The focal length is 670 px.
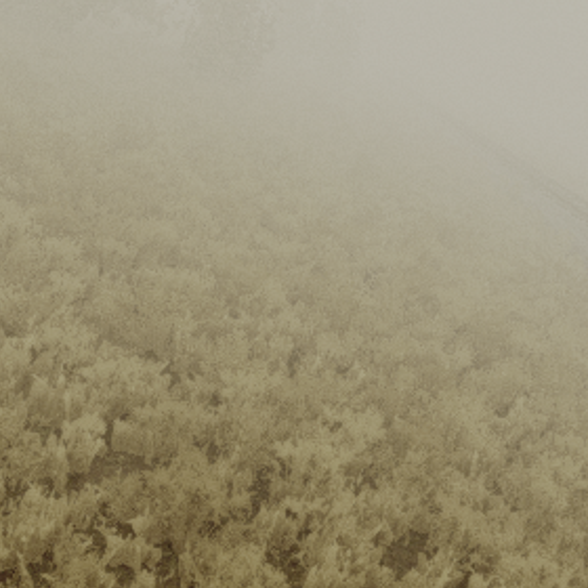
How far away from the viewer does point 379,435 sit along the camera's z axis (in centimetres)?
622

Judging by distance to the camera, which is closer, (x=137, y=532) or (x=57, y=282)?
(x=137, y=532)

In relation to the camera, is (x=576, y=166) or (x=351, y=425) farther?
(x=576, y=166)

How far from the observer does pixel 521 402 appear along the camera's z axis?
7.91m

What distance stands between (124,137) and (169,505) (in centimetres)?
958

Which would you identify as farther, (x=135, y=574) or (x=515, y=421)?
(x=515, y=421)

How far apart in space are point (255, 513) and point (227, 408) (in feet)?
4.67

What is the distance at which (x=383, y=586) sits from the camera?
16.3 ft

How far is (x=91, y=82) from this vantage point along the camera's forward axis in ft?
58.1

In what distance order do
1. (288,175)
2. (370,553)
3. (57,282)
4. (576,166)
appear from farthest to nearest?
(576,166) > (288,175) > (57,282) > (370,553)

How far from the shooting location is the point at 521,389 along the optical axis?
8.38m

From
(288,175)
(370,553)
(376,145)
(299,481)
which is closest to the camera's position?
(370,553)

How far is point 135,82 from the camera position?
18773mm

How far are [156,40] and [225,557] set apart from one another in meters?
27.8

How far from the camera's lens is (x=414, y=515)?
5.96 metres

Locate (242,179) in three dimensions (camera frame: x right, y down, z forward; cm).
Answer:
(-87, -219, 1295)

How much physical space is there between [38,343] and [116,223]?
2.89 meters

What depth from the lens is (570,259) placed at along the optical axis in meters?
15.7

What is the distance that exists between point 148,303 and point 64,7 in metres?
16.9

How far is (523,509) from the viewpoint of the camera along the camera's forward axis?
21.5 ft

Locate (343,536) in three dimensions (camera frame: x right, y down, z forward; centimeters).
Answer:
(40, 172, 504)

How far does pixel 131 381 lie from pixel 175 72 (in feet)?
60.2

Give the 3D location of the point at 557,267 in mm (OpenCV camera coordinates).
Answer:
(5761, -560, 13864)
